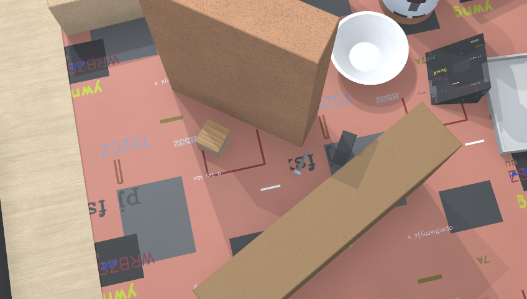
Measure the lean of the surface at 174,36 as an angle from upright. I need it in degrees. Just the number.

0

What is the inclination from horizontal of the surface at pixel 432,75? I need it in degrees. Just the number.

43

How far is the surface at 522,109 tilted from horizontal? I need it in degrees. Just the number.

0

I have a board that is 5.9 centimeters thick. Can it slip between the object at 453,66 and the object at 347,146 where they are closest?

yes

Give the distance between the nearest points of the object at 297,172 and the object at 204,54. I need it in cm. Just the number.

0.6

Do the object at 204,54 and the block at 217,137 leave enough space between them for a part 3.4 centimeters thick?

no

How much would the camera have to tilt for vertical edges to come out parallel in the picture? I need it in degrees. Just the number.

74

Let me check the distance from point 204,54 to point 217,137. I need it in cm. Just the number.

12.6

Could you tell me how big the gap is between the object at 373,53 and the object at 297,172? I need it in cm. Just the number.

8.7

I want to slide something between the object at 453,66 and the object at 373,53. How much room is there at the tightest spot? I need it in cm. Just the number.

3.8

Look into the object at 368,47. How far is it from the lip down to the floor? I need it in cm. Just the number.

2.5

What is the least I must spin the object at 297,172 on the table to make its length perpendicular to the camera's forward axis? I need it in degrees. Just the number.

64

